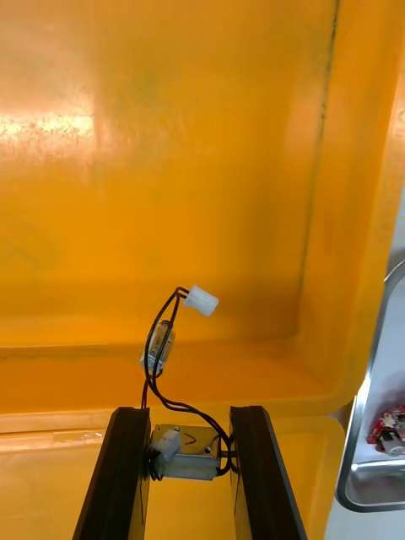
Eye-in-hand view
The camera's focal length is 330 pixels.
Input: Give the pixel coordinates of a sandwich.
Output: can't see any sandwich
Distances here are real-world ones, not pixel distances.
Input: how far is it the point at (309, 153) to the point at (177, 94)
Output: 100mm
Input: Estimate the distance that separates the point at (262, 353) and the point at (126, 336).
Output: 108mm
